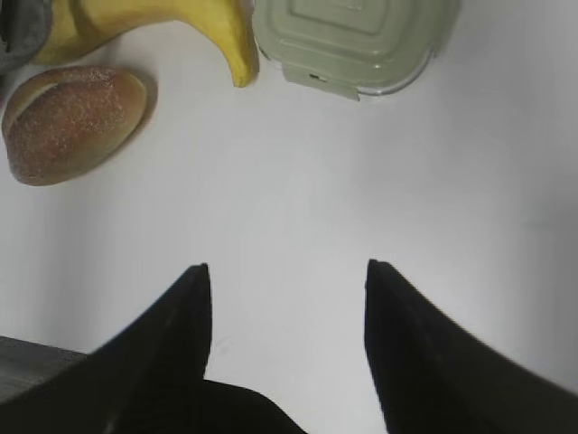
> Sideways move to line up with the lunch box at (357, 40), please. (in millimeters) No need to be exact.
40 to the right
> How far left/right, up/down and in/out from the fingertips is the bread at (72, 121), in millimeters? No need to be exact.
135 to the left, then 0 up, then 187 forward
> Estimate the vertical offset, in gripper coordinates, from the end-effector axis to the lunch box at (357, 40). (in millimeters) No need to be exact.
53 up
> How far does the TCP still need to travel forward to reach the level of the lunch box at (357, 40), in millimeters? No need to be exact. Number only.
145
